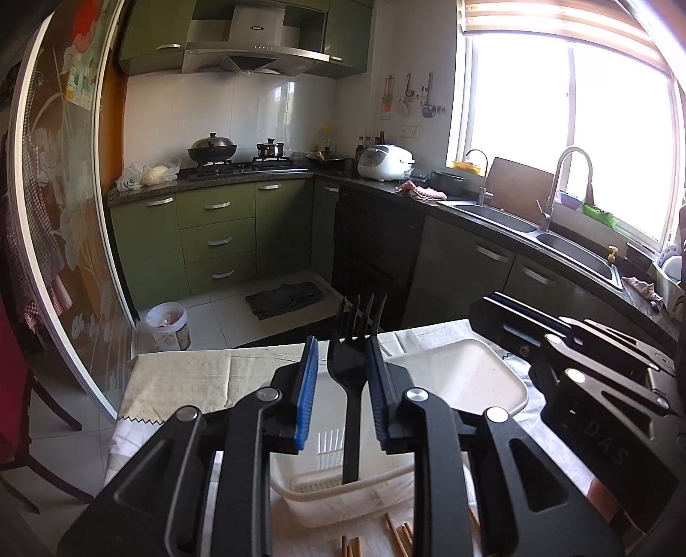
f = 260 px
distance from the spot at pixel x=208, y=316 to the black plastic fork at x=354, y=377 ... 62.8 inches
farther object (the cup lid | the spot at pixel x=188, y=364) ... no cup lid in view
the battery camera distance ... battery not visible
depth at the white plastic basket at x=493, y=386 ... 5.3 inches
